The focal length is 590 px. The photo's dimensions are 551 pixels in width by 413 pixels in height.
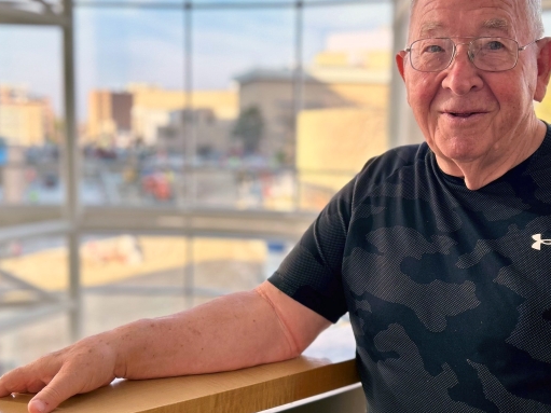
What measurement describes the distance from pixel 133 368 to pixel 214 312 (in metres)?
0.21

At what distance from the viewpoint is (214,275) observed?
9.03 m

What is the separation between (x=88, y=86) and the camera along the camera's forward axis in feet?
28.5

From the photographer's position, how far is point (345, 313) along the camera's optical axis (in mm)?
1363

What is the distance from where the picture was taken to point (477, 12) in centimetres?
113

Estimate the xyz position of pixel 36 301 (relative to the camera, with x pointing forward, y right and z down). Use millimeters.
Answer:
(8437, -3374, 1337)

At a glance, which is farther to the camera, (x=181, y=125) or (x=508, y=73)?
(x=181, y=125)

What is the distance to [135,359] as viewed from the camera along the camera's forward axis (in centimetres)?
109

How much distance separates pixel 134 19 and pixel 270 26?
2027 mm

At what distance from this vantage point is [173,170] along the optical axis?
8.78 m

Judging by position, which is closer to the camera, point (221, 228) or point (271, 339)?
point (271, 339)

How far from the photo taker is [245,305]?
49.4 inches

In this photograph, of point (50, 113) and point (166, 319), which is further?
point (50, 113)

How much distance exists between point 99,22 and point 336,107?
12.1 ft

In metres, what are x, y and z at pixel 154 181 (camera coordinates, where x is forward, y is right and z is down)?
(8.81, -1.80, -0.37)

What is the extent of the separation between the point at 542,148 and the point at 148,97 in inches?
319

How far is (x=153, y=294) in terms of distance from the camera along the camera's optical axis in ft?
30.0

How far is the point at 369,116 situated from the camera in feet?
27.2

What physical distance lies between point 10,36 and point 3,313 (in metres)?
3.97

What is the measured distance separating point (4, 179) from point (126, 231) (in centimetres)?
191

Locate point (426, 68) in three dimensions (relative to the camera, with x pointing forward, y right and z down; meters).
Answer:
(1.18, 0.31, -0.28)
